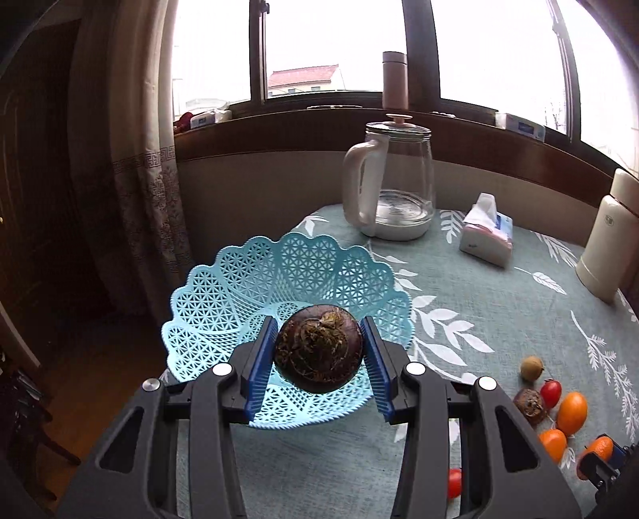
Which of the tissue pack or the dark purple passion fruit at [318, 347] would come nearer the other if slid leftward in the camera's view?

the tissue pack

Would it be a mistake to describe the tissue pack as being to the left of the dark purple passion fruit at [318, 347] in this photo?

yes

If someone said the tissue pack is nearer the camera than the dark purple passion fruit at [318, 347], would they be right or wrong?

wrong

